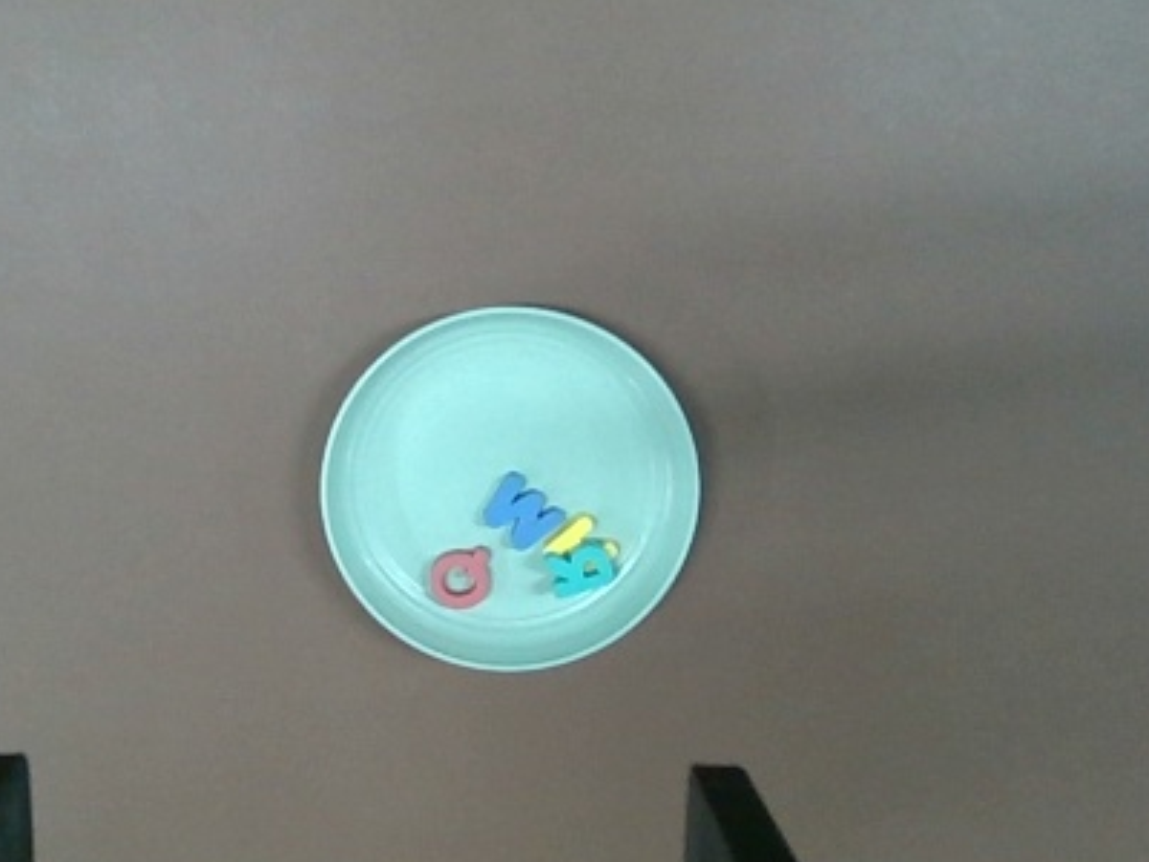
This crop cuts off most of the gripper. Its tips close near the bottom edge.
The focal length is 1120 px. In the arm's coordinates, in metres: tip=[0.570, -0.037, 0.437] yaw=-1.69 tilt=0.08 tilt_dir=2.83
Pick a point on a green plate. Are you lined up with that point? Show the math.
Green plate: at (423, 446)
Where the gripper would land: (424, 381)
Offset right in the image ≈ -0.002 m
Offset up in the image ≈ -0.036 m
Image right, in the arm's axes = (cos(yaw), sin(yaw)) = (cos(-1.69), sin(-1.69)) = (-0.119, -0.993)
Image up, in the arm's axes = (-sin(yaw), cos(yaw)) = (0.993, -0.119)
Move = offset right × image right + offset up × image up = -0.002 × (-0.119, -0.993) + (-0.036) × (0.993, -0.119) = (-0.036, 0.006) m
New position = tip + move = (0.570, -0.037) + (-0.036, 0.006) = (0.534, -0.031) m
Distance to move = √((-0.036)² + 0.006²) = 0.036 m
Lined up (within 0.02 m)? 0.036 ≥ 0.02, so no
